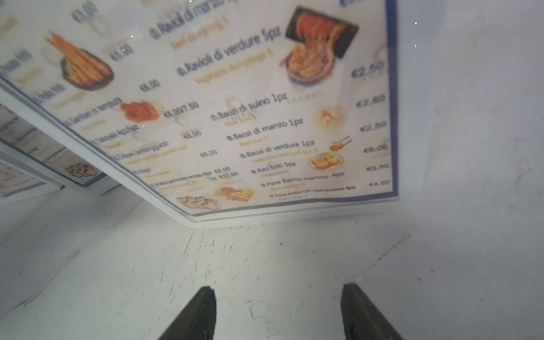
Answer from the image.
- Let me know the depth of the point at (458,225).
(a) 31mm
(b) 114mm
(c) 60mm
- b
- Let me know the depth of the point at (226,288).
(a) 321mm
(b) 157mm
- b
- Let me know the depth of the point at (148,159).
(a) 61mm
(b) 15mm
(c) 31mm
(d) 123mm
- d
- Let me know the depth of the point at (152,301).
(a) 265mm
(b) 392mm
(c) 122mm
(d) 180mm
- d
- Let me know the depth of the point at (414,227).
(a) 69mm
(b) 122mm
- b
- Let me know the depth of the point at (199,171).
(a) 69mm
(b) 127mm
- b
